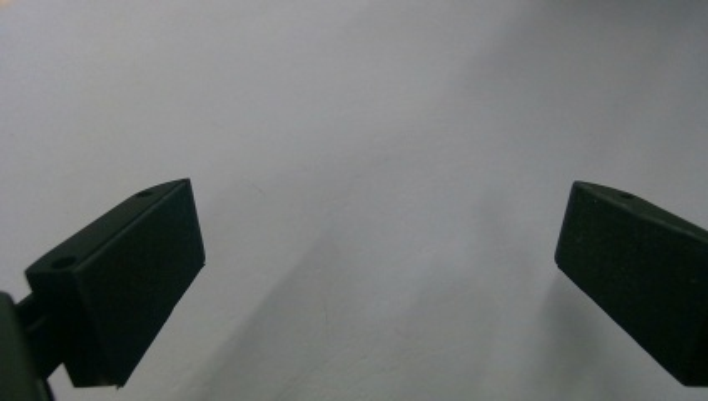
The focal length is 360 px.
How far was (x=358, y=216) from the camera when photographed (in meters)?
0.136

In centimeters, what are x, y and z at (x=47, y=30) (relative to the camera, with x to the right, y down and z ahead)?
(-20.5, -11.4, 24.1)

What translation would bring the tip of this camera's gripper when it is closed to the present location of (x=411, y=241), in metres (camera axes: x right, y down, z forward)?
(0.010, 0.012, 0.017)

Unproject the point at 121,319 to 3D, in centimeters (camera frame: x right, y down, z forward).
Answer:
(-4.0, 2.0, 6.2)

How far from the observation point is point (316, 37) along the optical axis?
0.202 m

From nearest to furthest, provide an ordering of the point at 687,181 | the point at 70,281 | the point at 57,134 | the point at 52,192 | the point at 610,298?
the point at 70,281, the point at 610,298, the point at 687,181, the point at 52,192, the point at 57,134

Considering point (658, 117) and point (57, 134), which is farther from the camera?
point (57, 134)

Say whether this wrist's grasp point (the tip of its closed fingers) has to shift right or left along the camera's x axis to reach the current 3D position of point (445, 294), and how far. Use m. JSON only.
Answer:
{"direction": "right", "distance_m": 0.019}

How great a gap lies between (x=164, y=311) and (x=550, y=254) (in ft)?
0.375

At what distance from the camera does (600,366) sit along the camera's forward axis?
0.101 meters

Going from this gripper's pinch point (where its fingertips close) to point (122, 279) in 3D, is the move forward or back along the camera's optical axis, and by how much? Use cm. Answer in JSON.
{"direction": "back", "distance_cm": 4.9}

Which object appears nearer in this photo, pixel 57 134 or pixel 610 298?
pixel 610 298

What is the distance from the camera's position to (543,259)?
0.392ft

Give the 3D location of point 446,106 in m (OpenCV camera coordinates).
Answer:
(0.041, -0.042, 0.162)

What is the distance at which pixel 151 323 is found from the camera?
0.070 metres

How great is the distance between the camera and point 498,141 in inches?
5.85

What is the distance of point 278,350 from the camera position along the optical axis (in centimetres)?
11.3

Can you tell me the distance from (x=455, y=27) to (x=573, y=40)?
0.191 feet

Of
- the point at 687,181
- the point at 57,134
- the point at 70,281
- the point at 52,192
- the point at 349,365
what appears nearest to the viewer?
the point at 70,281

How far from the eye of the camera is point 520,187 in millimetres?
135

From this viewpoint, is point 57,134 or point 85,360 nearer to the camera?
point 85,360

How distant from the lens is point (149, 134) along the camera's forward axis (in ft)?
0.570

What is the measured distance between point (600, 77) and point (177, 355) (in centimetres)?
20.2

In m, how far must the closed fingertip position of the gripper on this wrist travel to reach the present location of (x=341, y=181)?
0.039

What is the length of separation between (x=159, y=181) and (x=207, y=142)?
0.027 m

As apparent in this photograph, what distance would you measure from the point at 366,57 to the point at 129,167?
126 mm

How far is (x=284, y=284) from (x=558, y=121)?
0.422 ft
